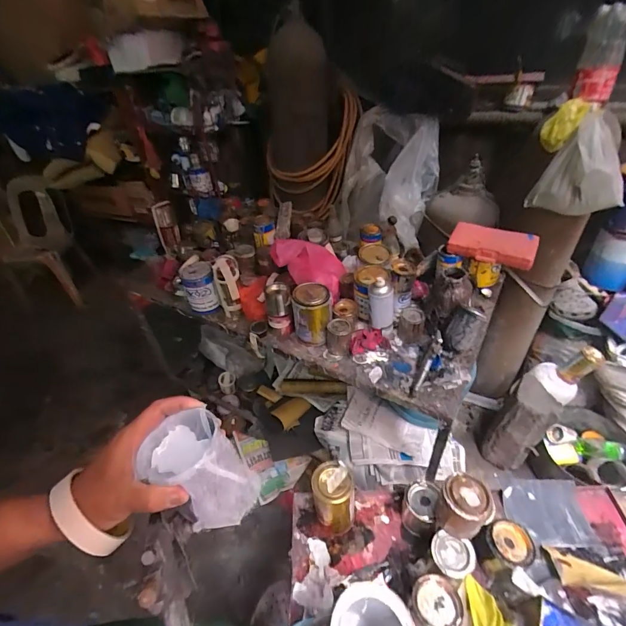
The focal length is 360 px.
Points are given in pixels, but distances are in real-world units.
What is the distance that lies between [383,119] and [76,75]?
158.0 cm

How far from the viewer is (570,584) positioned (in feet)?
1.91

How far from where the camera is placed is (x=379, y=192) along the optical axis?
4.669 feet

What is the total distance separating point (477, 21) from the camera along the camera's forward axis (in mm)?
1058

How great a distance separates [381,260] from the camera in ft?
3.51

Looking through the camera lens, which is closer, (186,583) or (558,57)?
(186,583)

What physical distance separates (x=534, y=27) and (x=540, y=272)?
732 mm

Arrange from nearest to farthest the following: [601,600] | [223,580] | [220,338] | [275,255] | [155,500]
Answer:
[155,500], [601,600], [275,255], [223,580], [220,338]

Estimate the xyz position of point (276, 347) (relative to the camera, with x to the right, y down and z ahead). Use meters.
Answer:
(-0.104, 0.099, 1.025)

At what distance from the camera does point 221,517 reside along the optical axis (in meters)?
0.34

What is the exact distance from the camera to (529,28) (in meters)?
1.09

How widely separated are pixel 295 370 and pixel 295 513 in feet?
2.71

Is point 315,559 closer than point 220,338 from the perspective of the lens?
Yes

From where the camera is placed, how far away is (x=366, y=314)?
3.432ft

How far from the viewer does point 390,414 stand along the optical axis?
1.31 metres

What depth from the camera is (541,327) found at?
4.865 ft

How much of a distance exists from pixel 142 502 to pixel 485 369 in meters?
1.54

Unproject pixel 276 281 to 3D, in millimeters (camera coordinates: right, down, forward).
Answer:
(-109, -95, 1098)

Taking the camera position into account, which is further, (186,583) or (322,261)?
(322,261)

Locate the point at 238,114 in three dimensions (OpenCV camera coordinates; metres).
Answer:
(-0.372, -0.994, 1.817)

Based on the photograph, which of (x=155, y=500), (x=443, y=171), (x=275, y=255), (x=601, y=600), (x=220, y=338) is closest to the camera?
(x=155, y=500)

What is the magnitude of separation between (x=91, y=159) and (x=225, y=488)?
214.7 centimetres

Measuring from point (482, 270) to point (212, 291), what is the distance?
2.660ft
